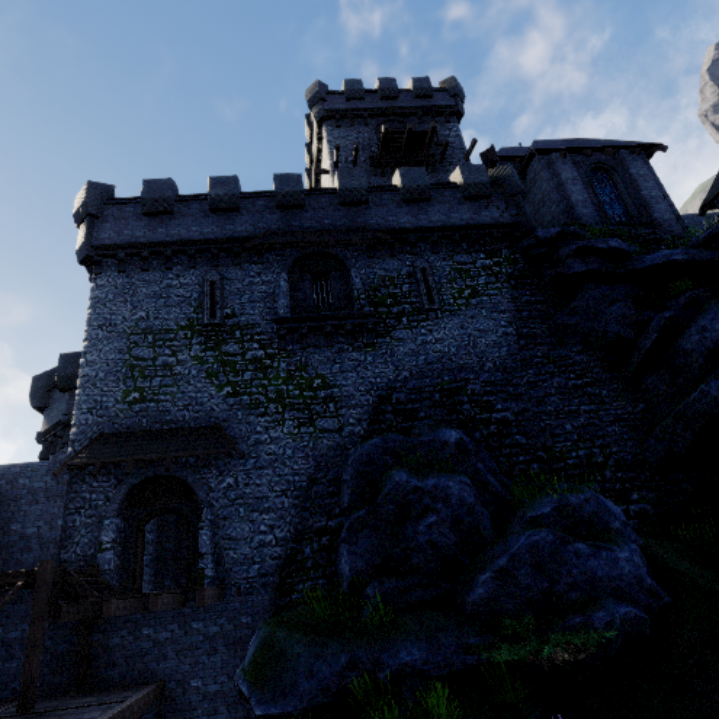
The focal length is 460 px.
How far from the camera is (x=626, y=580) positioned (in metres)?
11.0

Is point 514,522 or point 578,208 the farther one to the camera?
point 578,208

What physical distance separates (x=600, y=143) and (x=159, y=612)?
30265mm

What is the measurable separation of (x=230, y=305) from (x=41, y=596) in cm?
1189

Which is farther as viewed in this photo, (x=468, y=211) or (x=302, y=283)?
(x=468, y=211)

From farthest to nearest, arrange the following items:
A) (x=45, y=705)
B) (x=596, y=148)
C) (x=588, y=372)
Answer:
1. (x=596, y=148)
2. (x=588, y=372)
3. (x=45, y=705)

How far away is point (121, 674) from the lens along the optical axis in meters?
13.3

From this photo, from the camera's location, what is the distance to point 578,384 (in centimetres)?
1880

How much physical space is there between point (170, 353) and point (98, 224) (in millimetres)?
7409

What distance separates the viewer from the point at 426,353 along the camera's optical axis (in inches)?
761

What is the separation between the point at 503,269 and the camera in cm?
2167

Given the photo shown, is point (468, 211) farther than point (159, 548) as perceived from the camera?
Yes

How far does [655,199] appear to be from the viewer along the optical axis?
24.1m

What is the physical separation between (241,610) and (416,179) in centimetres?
1939

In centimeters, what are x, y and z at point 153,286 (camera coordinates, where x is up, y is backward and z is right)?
(314, -1934, -890)

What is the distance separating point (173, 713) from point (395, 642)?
8.03 metres

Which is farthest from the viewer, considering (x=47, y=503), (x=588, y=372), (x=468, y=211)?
(x=468, y=211)

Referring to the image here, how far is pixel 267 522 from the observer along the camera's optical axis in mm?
15771

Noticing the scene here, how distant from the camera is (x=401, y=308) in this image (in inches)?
794

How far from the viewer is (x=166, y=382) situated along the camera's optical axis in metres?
17.5

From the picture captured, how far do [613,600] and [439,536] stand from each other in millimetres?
3881

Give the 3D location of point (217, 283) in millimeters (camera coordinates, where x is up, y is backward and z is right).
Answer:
(3271, -19578, -6168)

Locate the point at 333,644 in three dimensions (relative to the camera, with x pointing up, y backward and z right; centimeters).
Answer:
(-629, -1029, -61)
